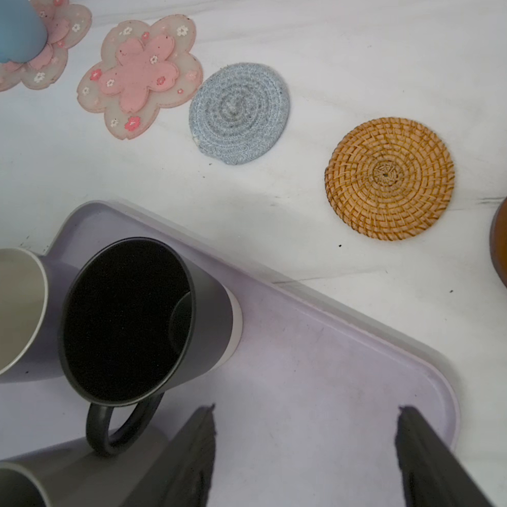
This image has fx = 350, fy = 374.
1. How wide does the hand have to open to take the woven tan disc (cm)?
10.6
